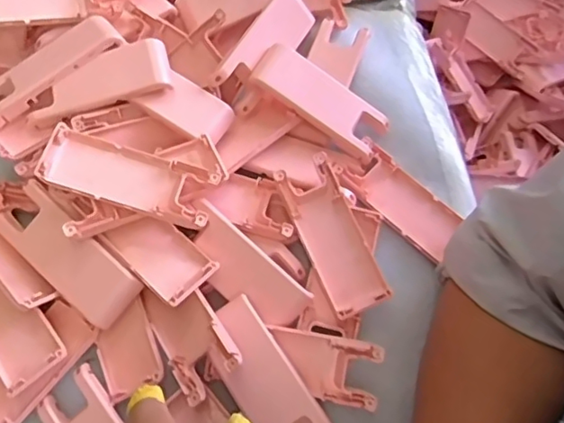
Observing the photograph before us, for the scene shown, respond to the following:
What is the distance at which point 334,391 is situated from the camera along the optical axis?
0.344 metres

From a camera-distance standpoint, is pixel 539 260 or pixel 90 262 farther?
pixel 90 262

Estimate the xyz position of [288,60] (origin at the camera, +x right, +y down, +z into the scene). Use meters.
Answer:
(0.004, -0.107, 0.401)

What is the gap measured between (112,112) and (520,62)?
1.535ft

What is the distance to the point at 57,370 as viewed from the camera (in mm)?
336

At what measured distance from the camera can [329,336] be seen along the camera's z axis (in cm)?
34.6

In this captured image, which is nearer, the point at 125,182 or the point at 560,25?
the point at 125,182

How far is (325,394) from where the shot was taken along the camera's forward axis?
0.344m

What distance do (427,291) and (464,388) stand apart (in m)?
0.094

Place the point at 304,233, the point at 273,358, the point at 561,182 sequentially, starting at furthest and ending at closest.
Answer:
the point at 304,233 > the point at 273,358 > the point at 561,182

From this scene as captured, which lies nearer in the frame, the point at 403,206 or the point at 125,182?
the point at 125,182

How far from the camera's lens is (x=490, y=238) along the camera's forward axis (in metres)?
0.320

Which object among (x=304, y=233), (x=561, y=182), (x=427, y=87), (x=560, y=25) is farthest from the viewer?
(x=560, y=25)

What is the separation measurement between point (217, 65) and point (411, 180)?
16.2 centimetres

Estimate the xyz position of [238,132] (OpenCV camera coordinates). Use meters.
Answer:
(-0.031, -0.057, 0.407)

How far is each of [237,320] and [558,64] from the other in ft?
1.613

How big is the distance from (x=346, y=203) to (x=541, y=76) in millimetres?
371

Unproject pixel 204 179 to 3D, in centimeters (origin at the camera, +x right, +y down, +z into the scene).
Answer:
(-4.8, -2.0, 35.0)

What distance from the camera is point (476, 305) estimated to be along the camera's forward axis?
31.8 centimetres

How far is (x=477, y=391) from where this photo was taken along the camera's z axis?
11.59 inches

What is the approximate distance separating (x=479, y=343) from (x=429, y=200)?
12.5 cm

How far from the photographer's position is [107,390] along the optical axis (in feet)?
1.098

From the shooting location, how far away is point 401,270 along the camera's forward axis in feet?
1.274
